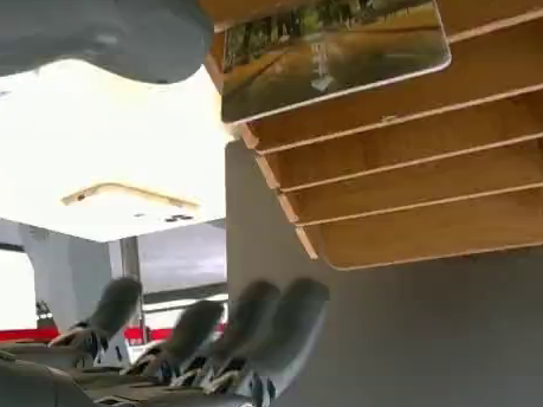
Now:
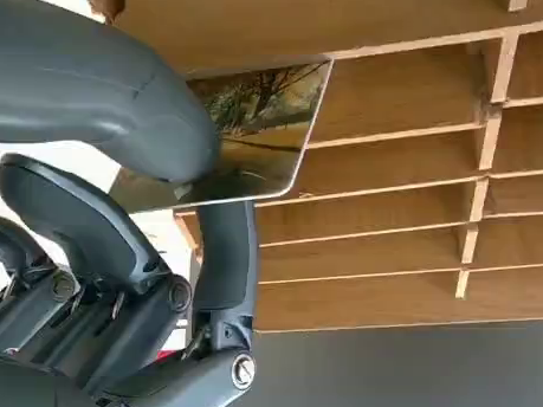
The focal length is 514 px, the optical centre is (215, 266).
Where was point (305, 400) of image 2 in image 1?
[363, 346]
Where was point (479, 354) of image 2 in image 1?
[540, 286]
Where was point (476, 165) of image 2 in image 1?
out of view
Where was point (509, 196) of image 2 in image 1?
out of view
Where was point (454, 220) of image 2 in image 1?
out of view
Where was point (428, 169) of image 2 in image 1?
[521, 73]
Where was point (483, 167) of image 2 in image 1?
out of view
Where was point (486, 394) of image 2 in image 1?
out of view
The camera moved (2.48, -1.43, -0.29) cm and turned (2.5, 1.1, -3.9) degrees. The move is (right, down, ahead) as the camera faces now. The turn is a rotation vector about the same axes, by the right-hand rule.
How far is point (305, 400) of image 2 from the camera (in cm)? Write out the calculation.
Match in image 1: (363, 346)
Lens distortion: small
With the camera's turn undone = (363, 346) rotated by (-2.5, -1.1, 3.9) degrees = (347, 378)
Shift in x = 347 - 305 = 42 px
Pixels from centre = 347 - 215 = 132 px
Depth = (focal length * move right - pixels from centre * move ahead) / shift = (514 * 2.48 - 132 * (-0.29)) / 42 = (1274.72 - (-38.28)) / 42 = 1313 / 42 = 31.3 cm
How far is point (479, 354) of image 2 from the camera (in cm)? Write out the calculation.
Match in image 1: (540, 286)
Lens distortion: small
With the camera's turn undone = (540, 286) rotated by (-2.5, -1.1, 3.9) degrees = (525, 330)
Shift in x = 525 - 479 = 46 px
Pixels from centre = 525 - 215 = 310 px
Depth = (focal length * move right - pixels from centre * move ahead) / shift = (514 * 2.48 - 310 * (-0.29)) / 46 = (1274.72 - (-89.9)) / 46 = 1364.62 / 46 = 29.7 cm
